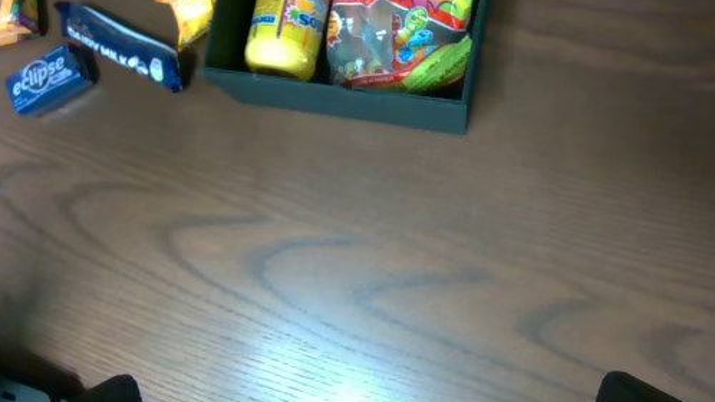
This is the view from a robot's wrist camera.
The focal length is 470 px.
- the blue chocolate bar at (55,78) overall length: 8.0 centimetres
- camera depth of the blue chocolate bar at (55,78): 43.1 centimetres
